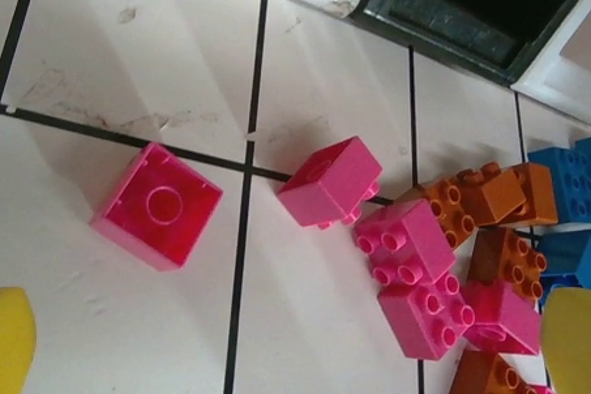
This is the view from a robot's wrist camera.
Will moving the gripper forward by 4 cm undershoot the magenta brick seen at 429,316 at the fingertips?
=> yes
With respect to the blue brick seen at 569,166, where is the pink brick seen at 325,192 in depth from the camera: farther or closer?
=> closer
Where the blue brick seen at 569,166 is the reference, is the magenta brick seen at 429,316 right or left of it in the photo?
=> left
left or right: which way does the pink brick seen at 325,192 go to reach the blue brick seen at 569,166?
=> right
